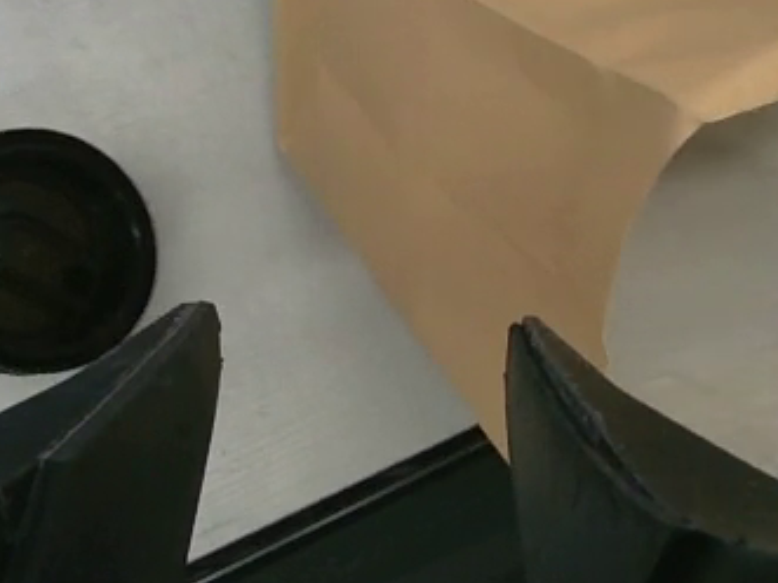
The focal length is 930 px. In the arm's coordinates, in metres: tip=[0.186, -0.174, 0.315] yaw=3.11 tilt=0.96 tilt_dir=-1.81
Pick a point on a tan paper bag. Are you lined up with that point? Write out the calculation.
Tan paper bag: at (501, 62)
Where the gripper would land if lowered vertically: (211, 289)
Gap right in the picture ≈ 0.054 m
Gap up in the picture ≈ 0.063 m
Picture right, in the arm's axes = (cos(yaw), sin(yaw)) = (cos(3.11), sin(3.11)) = (-1.000, 0.032)
Picture up, in the arm's axes = (-sin(yaw), cos(yaw)) = (-0.032, -1.000)
Move = gap right × picture right + gap up × picture up = 0.054 × (-1.000, 0.032) + 0.063 × (-0.032, -1.000) = (-0.056, -0.061) m
Goal = tip + move = (0.186, -0.174) + (-0.056, -0.061) = (0.130, -0.235) m
Length of the move = √((-0.056)² + (-0.061)²) = 0.083 m
Lined up (within 0.02 m)? 0.083 ≥ 0.02, so no
